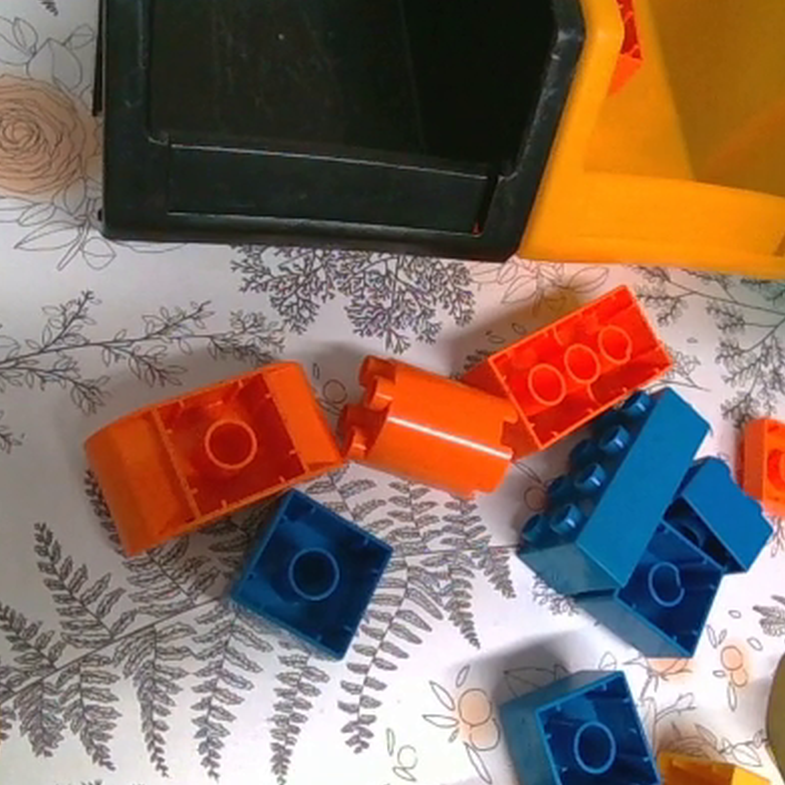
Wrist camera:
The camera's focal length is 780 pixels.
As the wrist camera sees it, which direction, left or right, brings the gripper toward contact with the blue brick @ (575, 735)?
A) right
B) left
A) right

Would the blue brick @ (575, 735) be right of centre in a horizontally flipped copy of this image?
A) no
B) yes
A) no

